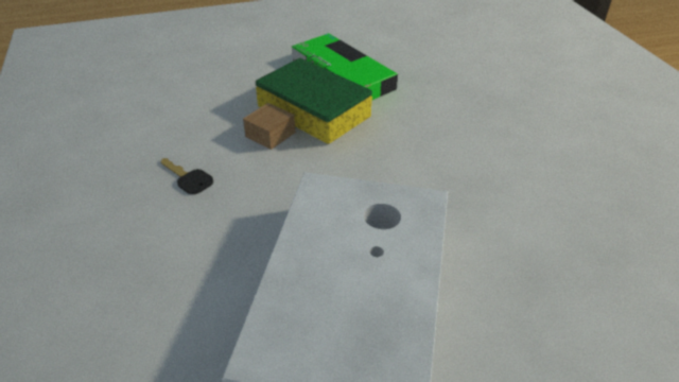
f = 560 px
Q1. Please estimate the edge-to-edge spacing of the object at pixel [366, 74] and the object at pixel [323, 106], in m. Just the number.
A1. 0.005

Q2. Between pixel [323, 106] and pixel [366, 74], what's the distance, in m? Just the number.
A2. 0.089

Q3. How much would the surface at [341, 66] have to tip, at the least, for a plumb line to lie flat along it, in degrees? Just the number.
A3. 90

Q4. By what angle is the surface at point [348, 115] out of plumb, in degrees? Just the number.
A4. 1

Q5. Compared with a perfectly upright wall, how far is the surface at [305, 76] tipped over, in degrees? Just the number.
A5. 90

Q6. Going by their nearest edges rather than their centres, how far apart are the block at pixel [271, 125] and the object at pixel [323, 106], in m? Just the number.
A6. 0.005

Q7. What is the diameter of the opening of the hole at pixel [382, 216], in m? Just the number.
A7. 0.027

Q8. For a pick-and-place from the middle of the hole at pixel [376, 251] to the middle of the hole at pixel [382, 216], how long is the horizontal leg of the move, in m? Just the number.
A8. 0.034

